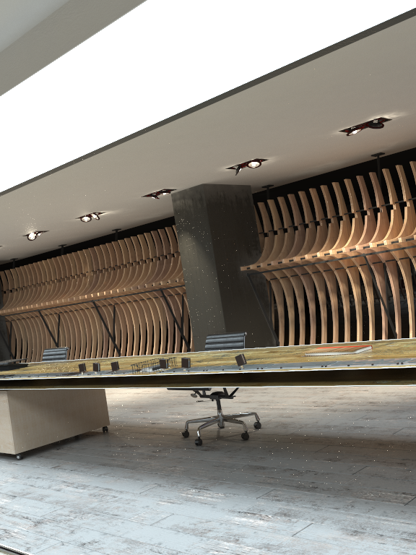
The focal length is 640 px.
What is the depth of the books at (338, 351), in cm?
393.8
